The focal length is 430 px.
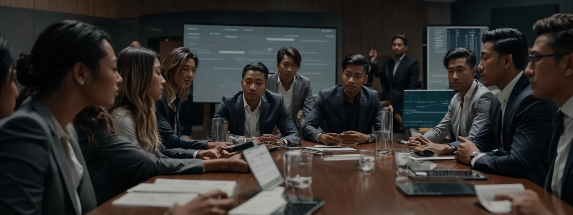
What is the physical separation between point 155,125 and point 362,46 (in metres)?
5.27

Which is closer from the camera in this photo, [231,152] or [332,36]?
[231,152]

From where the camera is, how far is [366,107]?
3.53 metres

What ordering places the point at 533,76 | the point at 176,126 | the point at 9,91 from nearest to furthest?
the point at 9,91 → the point at 533,76 → the point at 176,126

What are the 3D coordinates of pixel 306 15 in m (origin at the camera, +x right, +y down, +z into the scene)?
(0.31, -1.41, 6.64)

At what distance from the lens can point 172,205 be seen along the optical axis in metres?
1.30

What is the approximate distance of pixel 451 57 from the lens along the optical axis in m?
3.35

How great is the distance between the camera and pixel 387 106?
612 centimetres

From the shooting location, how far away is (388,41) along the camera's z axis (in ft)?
23.2

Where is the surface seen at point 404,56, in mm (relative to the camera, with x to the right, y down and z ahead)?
(1636, -706, 6047)

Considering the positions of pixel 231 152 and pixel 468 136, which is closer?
pixel 231 152

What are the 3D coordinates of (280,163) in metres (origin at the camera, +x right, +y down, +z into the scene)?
(-0.03, 0.27, 2.07)

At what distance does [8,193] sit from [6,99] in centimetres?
33

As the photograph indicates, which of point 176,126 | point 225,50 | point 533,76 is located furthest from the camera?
point 225,50

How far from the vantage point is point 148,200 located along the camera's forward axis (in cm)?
137

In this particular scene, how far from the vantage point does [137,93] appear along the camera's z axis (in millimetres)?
2109

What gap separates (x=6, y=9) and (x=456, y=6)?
653 cm

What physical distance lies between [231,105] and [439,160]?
179cm

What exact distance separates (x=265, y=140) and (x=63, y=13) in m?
3.49

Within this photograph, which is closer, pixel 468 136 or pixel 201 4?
pixel 468 136

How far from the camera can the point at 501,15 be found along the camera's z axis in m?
6.76

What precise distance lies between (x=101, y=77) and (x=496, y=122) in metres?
1.86

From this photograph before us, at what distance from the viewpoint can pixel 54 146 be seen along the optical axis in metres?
1.25
